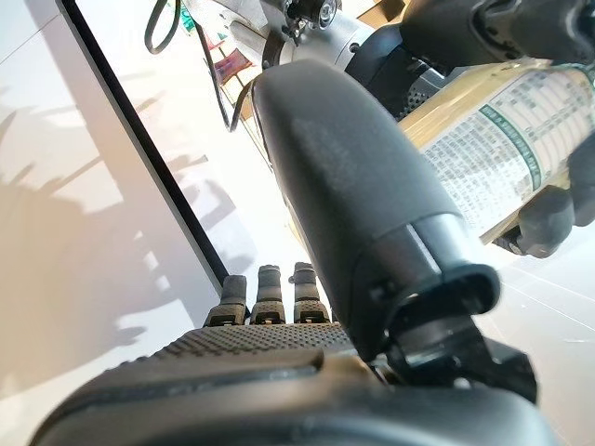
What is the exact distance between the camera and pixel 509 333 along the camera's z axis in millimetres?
258

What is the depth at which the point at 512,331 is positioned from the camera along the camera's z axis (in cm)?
25.7

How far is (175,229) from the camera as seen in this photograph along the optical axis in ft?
1.05

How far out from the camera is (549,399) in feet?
0.84

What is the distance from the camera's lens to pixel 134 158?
0.33 m

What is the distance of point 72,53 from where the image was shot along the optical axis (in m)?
0.34

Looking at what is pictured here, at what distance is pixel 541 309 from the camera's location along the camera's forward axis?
0.820 feet
